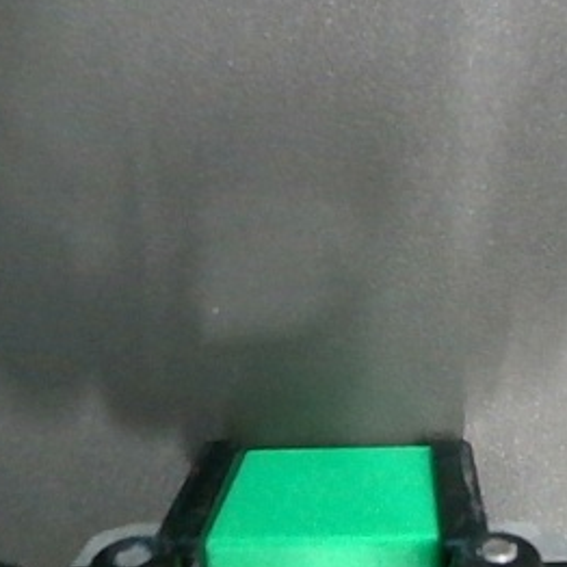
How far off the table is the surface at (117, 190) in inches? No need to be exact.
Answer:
0 inches
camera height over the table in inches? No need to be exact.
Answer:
6 inches
